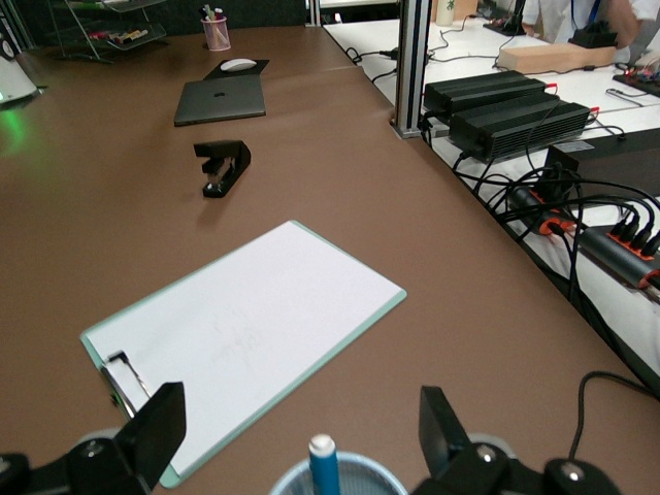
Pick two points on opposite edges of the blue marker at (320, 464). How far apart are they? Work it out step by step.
True size: about 1.6 cm
Endpoints: (309, 465), (337, 464)
Size in the image = sqrt((337 - 309)^2 + (465 - 464)^2) = 28 px
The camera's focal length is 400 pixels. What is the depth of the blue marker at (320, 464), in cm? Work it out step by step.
Depth = focal length * true size / size in the image = 400 * 1.6 / 28 = 22.9 cm
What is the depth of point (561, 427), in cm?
34.4
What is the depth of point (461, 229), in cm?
56.9
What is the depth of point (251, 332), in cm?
43.7
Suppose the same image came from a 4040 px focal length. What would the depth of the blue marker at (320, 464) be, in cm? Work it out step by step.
Depth = focal length * true size / size in the image = 4040 * 1.6 / 28 = 230.9 cm
